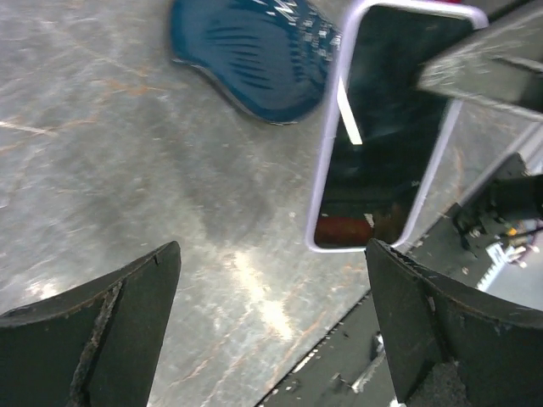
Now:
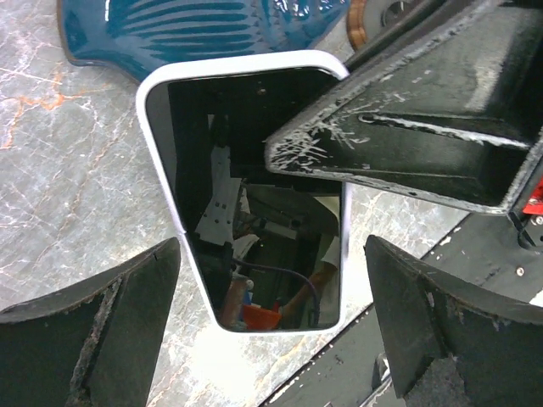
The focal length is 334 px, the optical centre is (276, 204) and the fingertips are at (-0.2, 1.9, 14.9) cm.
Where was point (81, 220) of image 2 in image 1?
[150, 195]
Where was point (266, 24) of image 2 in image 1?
[308, 62]
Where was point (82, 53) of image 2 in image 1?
[182, 54]
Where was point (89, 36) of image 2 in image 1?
[187, 41]
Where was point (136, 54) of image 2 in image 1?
[214, 64]
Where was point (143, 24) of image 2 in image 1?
[221, 42]
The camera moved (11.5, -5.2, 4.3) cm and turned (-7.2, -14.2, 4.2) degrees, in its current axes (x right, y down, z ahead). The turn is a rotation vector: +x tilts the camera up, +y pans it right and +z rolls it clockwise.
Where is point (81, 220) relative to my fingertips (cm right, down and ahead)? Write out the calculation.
Match in image 1: (150, 195)
Lens distortion: small
Corrected for the turn = (150, 195) rotated by (7.2, 14.2, -4.2) degrees = (236, 160)
Disparity in x = 236 - 81 = 155 px
Pixels from centre = 236 - 276 = -40 px
Depth = (focal length · move right - pixels from centre · move ahead) / disparity = (334 · 11.5 - (-40) · 4.3) / 155 = (3841 - (-172)) / 155 = 4013 / 155 = 25.9 cm
Right of the camera ≈ -15.3 cm
Down from the camera ≈ 1.3 cm
From the fingertips = (right, down, depth) - fingertips = (-15.3, 1.3, 25.9) - (-0.2, 1.9, 14.9) = (-15.1, -0.6, 11.0) cm
Would closing now pinch that exact spot? no
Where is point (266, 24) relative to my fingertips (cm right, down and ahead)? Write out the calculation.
Match in image 1: (308, 62)
Lens distortion: small
Corrected for the turn = (308, 62) rotated by (7.2, 14.2, -4.2) degrees = (387, -6)
Disparity in x = 387 - 266 = 121 px
Pixels from centre = 387 - 276 = 111 px
Depth = (focal length · move right - pixels from centre · move ahead) / disparity = (334 · 11.5 - 111 · 4.3) / 121 = (3841 - 477.3) / 121 = 3363.7 / 121 = 27.8 cm
Right of the camera ≈ -0.8 cm
Down from the camera ≈ -15.2 cm
From the fingertips = (right, down, depth) - fingertips = (-0.8, -15.2, 27.8) - (-0.2, 1.9, 14.9) = (-0.6, -17.1, 12.9) cm
Would closing now pinch that exact spot? no
